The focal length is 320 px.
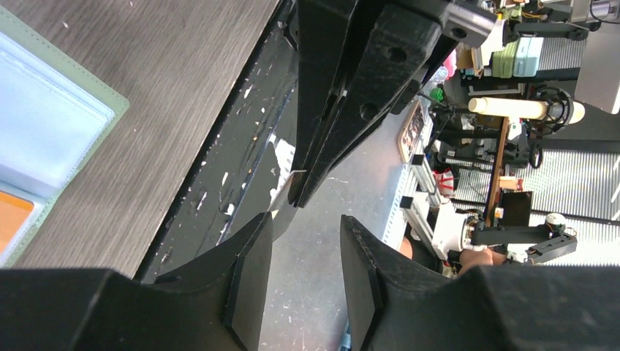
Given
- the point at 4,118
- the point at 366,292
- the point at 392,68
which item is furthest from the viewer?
the point at 4,118

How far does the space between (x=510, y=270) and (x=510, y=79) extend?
5.753m

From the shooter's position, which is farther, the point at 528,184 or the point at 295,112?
the point at 528,184

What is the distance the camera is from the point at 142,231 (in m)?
0.256

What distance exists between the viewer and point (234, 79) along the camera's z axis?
12.49 inches

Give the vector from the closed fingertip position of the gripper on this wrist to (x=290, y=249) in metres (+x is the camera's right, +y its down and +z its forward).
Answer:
(-0.022, 0.078, 0.266)

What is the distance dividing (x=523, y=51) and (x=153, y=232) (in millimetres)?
5583

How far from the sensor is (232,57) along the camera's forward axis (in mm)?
312

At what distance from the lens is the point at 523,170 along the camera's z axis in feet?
11.068

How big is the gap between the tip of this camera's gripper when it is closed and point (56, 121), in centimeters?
16.7

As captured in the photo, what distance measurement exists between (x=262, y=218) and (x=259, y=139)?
235 mm

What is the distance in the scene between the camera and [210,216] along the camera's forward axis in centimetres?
31.1

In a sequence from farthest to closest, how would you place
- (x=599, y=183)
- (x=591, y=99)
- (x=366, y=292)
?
(x=599, y=183), (x=591, y=99), (x=366, y=292)

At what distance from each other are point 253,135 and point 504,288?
329mm

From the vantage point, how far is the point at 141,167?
251mm

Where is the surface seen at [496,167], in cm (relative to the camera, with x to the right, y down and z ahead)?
(157.0, -7.8, 263.6)

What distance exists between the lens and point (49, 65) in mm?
189

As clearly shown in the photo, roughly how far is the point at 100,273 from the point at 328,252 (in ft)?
1.561

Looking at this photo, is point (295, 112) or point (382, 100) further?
point (295, 112)

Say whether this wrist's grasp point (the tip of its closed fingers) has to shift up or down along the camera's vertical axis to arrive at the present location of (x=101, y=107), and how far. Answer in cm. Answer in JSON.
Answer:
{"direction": "up", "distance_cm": 6.5}

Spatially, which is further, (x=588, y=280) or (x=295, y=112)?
(x=295, y=112)

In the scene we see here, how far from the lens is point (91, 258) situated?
228 millimetres

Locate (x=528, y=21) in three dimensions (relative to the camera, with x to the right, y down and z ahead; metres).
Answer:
(0.804, -0.570, 1.150)

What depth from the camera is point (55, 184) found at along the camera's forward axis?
195 millimetres

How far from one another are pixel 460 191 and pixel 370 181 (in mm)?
3374

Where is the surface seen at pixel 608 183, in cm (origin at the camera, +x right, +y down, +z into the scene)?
(301.5, 7.6, 315.6)

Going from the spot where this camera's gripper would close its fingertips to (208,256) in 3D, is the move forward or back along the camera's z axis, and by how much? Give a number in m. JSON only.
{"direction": "back", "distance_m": 0.062}
